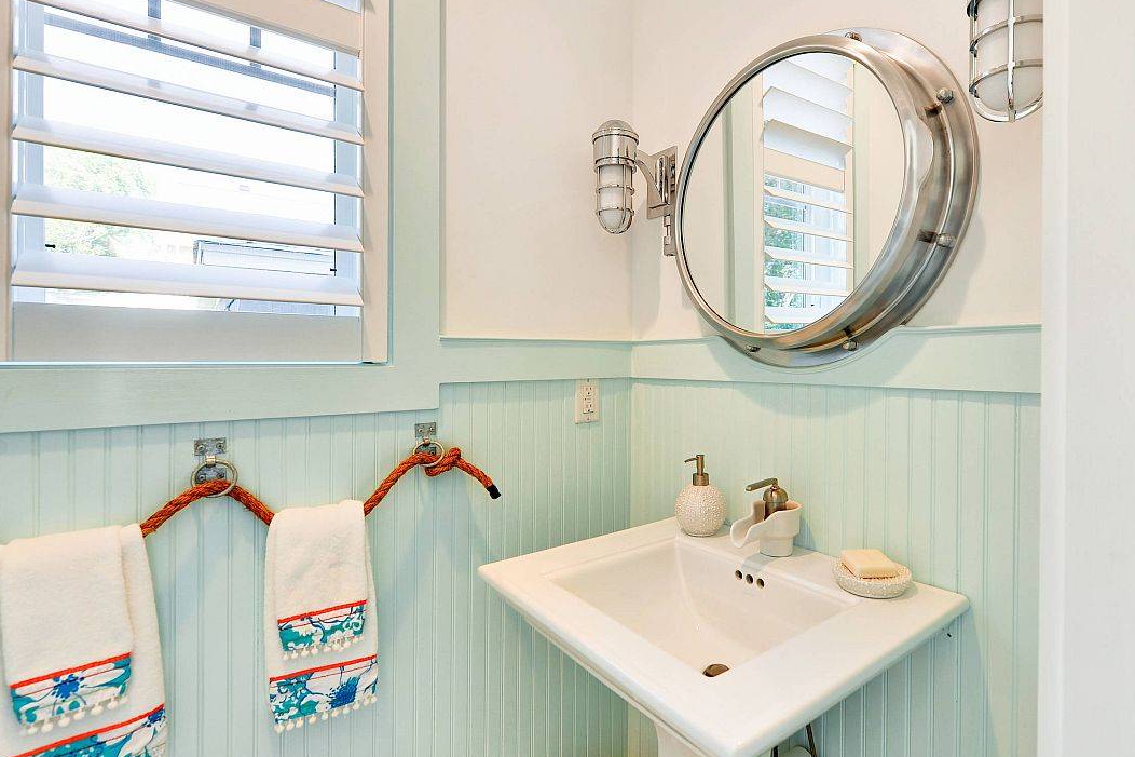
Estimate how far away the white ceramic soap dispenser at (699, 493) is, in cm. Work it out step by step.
Opposite edges: (700, 453), (700, 538)
True span ≈ 16.9 cm
Apparent span = 538 - 453 = 85 px
Focal length ≈ 550 px
Distance = focal length * true span / apparent span = 550 * 16.9 / 85 = 109.4 cm
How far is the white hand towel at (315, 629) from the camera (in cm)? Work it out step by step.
Opposite edges: (313, 506), (320, 720)
True span ≈ 34.8 cm
Apparent span = sqrt((320 - 313)^2 + (720 - 506)^2) = 214 px
Distance = focal length * true span / apparent span = 550 * 34.8 / 214 = 89.4 cm
